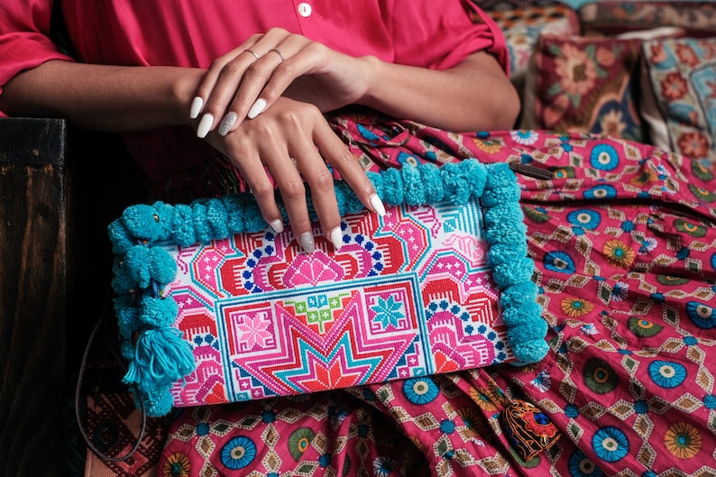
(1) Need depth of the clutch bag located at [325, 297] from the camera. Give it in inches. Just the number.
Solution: 28.8
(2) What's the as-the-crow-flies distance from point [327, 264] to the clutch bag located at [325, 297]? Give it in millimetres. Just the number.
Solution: 24
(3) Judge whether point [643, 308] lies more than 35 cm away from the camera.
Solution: yes
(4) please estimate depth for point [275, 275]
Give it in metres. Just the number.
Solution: 0.729
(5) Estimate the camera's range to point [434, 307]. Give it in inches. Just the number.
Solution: 28.9
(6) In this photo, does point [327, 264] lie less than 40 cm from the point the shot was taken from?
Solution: no
